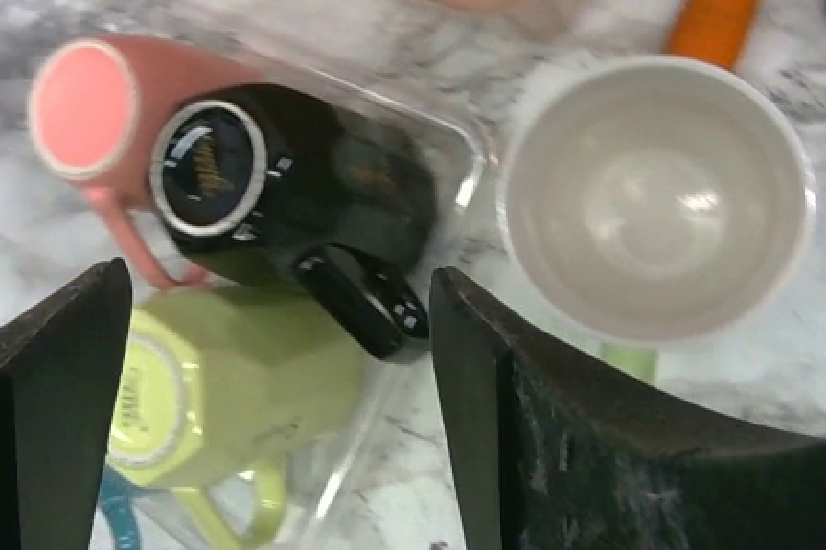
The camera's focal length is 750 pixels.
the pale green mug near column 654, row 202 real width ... 7.9 cm
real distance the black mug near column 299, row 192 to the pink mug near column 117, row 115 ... 8.6 cm
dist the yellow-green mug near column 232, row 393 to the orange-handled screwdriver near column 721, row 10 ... 22.4 cm
